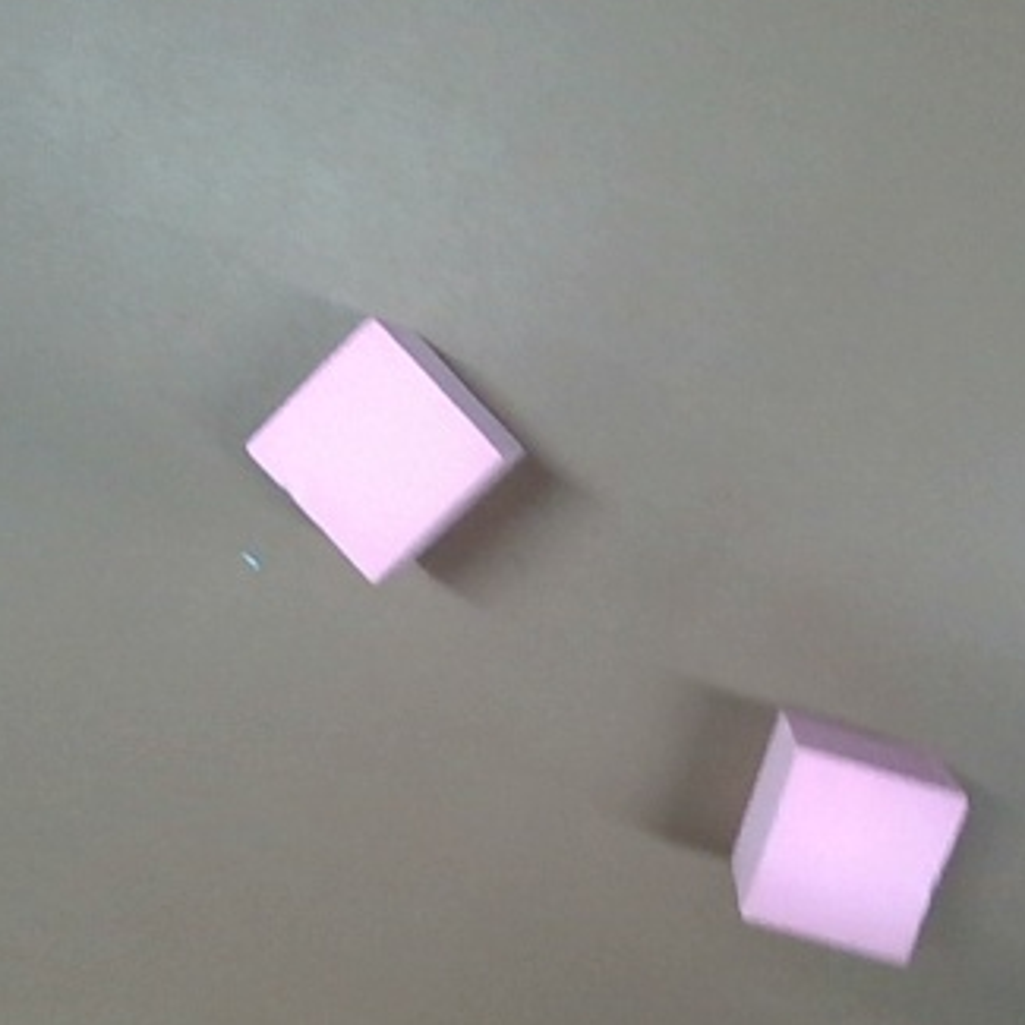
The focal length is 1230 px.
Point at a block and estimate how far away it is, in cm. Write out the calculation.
Position in the image: (383, 446)
Edge pixels: (312, 372), (453, 521)
Size in the image = √((453 - 312)² + (521 - 372)²) = 205 px
Actual size ≈ 6.4 cm
Depth = focal length × actual size / size in the image = 1230 × 6.4 / 205 = 38.4 cm
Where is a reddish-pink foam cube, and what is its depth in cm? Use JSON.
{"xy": [853, 818], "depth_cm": 40.6}
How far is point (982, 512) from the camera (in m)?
0.445
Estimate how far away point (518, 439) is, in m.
0.448
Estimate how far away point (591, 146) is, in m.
0.427
